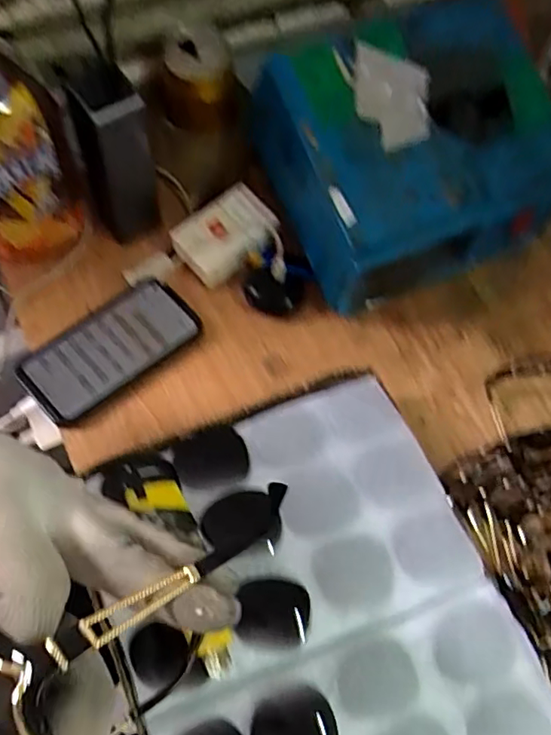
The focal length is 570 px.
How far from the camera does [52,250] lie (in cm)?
61.1

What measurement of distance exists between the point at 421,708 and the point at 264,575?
0.466ft

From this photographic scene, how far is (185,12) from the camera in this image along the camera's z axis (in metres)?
0.612

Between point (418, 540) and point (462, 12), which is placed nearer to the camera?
point (418, 540)

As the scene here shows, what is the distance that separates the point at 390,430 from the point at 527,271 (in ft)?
0.856

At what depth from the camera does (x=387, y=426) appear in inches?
17.98

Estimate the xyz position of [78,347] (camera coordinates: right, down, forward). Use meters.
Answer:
(-0.178, -0.006, 0.542)

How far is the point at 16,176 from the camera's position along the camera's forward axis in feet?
1.742

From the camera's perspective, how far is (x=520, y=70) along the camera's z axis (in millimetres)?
607

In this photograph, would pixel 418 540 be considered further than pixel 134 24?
No

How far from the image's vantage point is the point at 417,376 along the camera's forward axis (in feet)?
1.846

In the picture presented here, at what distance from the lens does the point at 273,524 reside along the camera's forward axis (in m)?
0.420

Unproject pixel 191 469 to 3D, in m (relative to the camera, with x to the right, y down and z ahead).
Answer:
(-0.065, 0.085, 0.441)

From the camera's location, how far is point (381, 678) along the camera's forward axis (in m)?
0.351

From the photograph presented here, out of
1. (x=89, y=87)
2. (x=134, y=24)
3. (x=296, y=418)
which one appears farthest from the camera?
(x=134, y=24)

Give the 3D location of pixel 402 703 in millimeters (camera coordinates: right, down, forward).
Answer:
(89, 228, 341)

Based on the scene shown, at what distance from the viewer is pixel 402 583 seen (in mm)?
393

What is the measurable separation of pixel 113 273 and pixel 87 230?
0.167 ft

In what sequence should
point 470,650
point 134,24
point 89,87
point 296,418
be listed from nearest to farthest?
point 470,650 < point 296,418 < point 89,87 < point 134,24

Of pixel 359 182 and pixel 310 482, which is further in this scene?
pixel 359 182

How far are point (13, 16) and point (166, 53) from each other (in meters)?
0.128

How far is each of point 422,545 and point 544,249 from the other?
13.96 inches

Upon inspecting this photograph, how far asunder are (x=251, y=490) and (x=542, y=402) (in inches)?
11.73
